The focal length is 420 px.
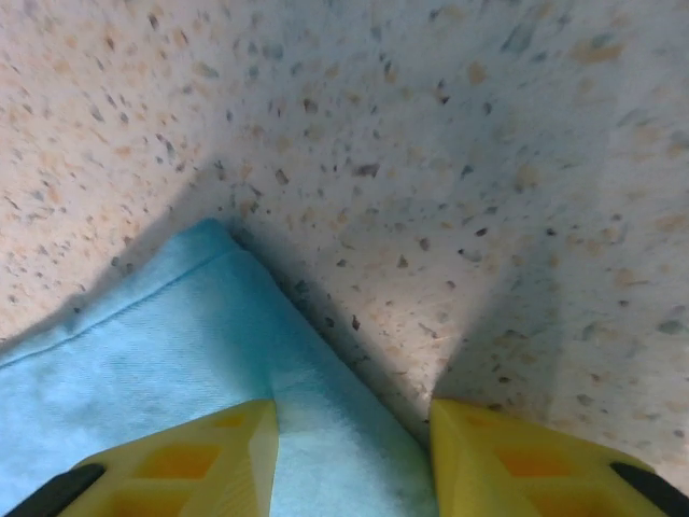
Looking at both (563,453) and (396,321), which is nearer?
(563,453)

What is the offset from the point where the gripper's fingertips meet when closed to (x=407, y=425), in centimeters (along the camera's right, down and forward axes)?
(1.3, 0.3, 0.3)

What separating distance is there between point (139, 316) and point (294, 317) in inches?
1.67

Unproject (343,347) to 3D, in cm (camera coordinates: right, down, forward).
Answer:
(0.0, 1.9, 9.5)

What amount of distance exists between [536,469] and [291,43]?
0.087 meters

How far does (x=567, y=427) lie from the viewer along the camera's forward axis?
8.3 cm

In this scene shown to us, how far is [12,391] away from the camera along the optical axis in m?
0.139

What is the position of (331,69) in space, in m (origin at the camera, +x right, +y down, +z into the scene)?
(-0.003, -0.035, 0.077)

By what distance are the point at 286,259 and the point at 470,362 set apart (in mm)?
44

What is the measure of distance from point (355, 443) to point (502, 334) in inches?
1.52

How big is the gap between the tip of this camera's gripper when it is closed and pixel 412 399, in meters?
0.014

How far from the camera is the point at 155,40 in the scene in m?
0.086

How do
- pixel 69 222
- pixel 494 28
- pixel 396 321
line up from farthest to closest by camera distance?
pixel 69 222, pixel 396 321, pixel 494 28

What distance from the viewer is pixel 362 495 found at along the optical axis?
9.4 cm

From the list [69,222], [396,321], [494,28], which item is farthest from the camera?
[69,222]

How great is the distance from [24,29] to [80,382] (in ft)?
0.308

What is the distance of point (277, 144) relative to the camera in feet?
0.278

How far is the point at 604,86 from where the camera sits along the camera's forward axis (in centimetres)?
6.4

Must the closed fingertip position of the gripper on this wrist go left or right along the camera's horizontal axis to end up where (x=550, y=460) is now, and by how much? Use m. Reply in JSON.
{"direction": "right", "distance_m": 0.032}

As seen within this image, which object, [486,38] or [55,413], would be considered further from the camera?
[55,413]

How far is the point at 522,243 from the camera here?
0.246ft

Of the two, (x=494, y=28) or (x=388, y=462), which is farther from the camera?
(x=388, y=462)

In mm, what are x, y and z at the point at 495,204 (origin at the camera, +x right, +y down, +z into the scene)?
(26, -10, 74)

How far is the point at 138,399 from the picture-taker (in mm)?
115

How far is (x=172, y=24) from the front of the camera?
0.084 meters

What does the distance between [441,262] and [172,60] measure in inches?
2.70

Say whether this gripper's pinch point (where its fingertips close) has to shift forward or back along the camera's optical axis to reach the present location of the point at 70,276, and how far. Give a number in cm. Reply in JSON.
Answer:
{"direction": "forward", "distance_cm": 2.4}
